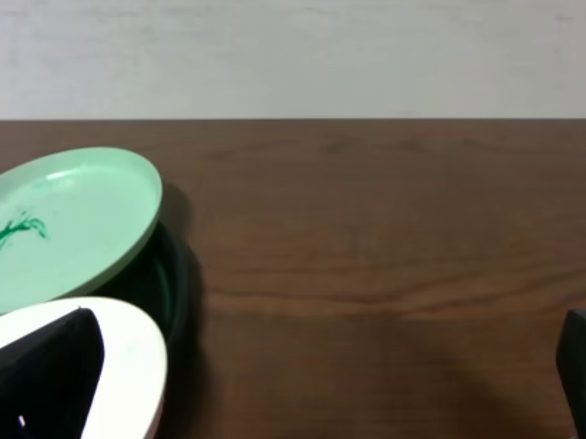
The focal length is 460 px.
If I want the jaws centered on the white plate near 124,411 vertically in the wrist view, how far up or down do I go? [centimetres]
14 down
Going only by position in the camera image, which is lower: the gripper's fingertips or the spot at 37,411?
the spot at 37,411
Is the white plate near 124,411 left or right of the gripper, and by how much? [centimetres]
10 left
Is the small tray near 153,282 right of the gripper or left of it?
left
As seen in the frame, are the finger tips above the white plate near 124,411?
yes
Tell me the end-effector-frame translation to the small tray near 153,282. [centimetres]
13 left, 15 down and 22 forward
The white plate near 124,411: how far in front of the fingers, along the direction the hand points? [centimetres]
10
